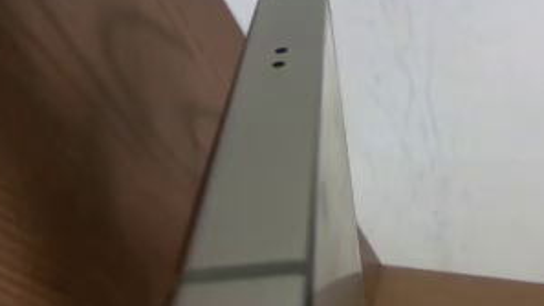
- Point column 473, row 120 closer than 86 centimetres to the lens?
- Yep
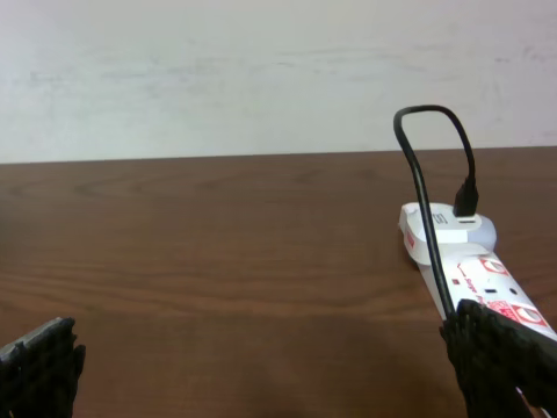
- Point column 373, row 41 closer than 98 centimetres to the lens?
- Yep
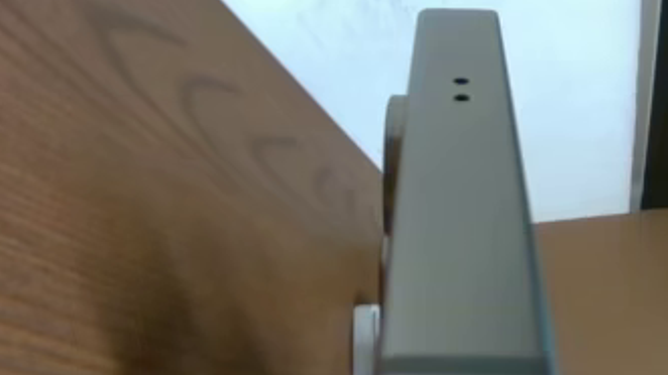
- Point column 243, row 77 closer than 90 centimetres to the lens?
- Yep
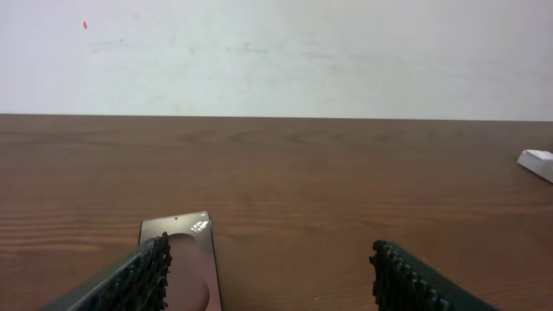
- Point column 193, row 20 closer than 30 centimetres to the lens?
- Nope
